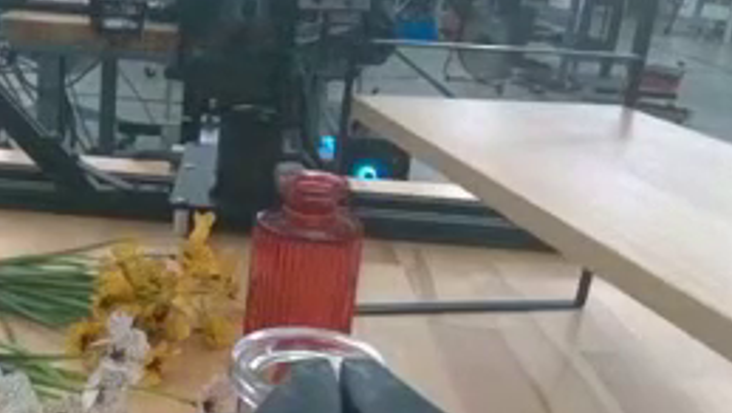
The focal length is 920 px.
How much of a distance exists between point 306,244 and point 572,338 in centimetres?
27.4

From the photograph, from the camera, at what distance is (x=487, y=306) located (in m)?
0.653

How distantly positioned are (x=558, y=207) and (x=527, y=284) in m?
0.350

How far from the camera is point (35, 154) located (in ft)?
2.363

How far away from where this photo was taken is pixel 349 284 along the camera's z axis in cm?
42.8

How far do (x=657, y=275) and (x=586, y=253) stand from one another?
1.52 inches

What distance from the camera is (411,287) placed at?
2.221 ft

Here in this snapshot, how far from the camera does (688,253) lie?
335 mm

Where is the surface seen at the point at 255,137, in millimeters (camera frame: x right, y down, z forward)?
(-90, -55, 739)

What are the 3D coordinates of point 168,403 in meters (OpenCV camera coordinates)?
(-0.104, 0.103, 0.472)

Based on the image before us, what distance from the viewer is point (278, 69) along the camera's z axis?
728 mm

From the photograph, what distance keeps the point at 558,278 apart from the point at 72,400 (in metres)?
0.436

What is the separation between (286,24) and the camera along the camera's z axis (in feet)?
1.891

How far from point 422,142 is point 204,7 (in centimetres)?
18.2

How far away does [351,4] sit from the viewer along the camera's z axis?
608 mm

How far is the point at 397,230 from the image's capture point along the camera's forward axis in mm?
775

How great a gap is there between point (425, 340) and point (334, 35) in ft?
0.683

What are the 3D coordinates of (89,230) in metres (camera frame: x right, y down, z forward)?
(-0.217, 0.019, 0.702)
